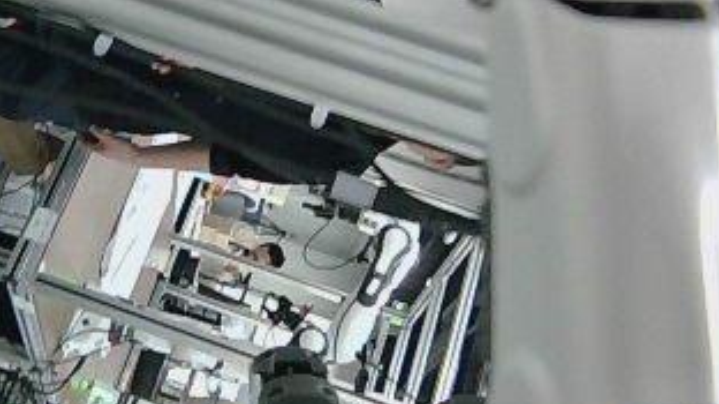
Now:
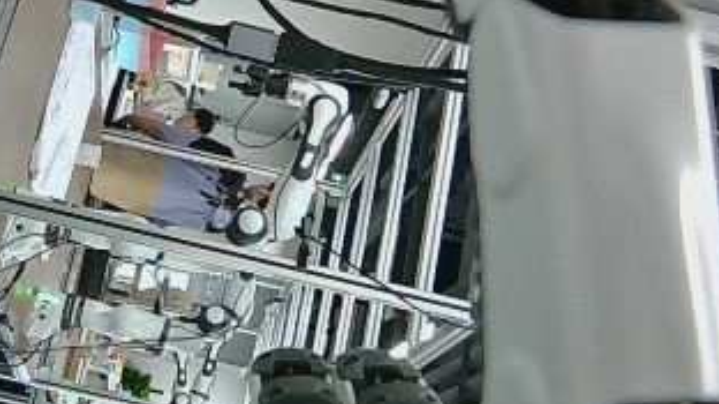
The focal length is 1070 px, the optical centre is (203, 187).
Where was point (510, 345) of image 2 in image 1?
on the gripper
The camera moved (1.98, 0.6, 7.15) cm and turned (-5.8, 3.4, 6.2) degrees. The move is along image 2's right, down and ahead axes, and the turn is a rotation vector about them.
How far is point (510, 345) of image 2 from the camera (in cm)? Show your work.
Match in image 1: it moves with the camera, so can't triangulate
Depth ~ 9.7 cm
